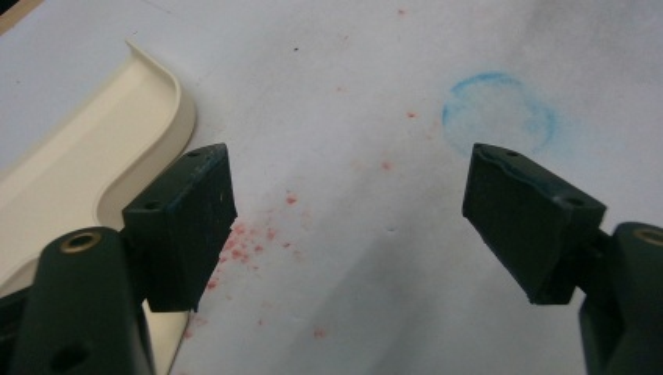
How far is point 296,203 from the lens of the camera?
0.158 meters

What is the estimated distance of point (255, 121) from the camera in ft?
0.608

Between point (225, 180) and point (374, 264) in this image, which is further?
point (374, 264)

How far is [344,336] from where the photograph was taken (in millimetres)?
128

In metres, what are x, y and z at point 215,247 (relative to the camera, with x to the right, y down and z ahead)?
(-0.032, 0.016, 0.093)

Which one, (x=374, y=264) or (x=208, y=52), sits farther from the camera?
(x=208, y=52)

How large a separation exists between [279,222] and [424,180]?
68mm

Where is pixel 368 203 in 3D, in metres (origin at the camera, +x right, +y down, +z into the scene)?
(0.016, 0.007, 0.149)

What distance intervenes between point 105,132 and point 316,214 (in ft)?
0.492

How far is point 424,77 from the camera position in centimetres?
17.0

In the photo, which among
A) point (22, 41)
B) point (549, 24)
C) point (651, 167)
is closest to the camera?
point (651, 167)

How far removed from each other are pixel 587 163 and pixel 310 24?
164mm

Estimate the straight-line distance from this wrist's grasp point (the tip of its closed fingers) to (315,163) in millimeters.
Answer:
58

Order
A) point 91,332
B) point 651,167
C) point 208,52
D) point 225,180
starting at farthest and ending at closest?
1. point 208,52
2. point 651,167
3. point 225,180
4. point 91,332

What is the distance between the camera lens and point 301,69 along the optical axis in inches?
7.61

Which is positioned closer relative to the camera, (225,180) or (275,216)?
(225,180)

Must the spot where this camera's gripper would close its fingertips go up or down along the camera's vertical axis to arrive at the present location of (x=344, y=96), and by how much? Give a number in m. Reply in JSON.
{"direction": "up", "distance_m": 0.043}

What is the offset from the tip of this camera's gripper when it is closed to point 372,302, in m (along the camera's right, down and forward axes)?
(0.011, 0.049, 0.023)

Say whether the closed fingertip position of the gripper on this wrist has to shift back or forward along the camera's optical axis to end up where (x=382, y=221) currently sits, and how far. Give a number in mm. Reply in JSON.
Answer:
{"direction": "forward", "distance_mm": 36}

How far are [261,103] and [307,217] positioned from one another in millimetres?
76

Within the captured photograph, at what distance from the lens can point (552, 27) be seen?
6.45 inches

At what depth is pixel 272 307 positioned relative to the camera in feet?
0.459

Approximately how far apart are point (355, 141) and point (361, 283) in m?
0.067

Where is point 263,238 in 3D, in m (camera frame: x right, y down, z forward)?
(-0.031, 0.023, 0.154)

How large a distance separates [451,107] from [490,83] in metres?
0.022

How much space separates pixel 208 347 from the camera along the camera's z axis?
0.456 ft

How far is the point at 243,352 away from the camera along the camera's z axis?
0.442ft
